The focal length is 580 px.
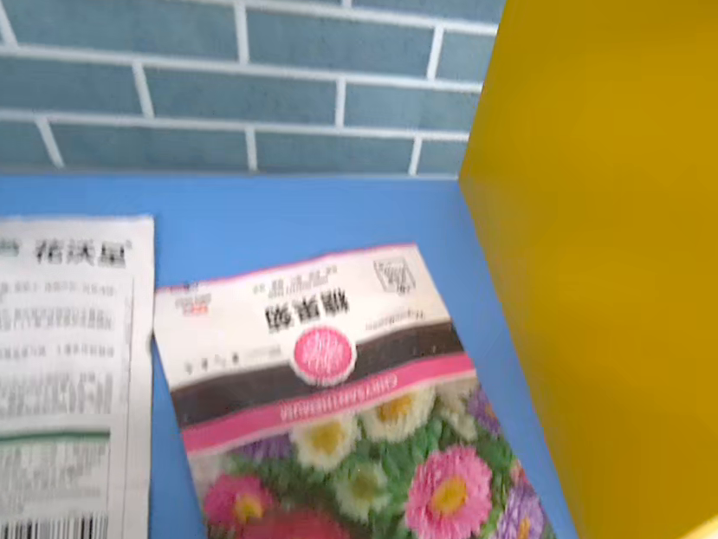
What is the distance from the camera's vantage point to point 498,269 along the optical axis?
25.7cm

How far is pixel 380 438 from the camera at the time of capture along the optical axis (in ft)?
0.70

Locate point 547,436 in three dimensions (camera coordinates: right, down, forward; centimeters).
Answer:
(7.4, 6.2, 21.5)

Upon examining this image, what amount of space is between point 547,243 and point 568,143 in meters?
0.03

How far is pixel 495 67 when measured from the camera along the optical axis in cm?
25.5

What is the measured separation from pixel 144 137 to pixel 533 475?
14.05 inches

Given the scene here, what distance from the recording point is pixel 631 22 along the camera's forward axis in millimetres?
164

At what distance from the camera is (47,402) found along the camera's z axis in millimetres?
213

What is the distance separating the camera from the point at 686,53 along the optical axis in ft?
0.47

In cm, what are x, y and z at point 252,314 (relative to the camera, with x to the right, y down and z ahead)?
(-3.9, 1.9, 24.3)

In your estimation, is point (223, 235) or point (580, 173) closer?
point (580, 173)

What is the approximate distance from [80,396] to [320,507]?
8.7cm

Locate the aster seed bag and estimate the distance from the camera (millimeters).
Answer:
(382, 498), 201 millimeters

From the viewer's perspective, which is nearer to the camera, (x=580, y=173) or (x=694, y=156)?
(x=694, y=156)

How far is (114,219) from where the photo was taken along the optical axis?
0.26 meters

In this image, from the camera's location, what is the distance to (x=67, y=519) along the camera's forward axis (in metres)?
0.19

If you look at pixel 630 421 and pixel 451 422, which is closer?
pixel 630 421

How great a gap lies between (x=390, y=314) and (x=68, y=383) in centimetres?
11.4
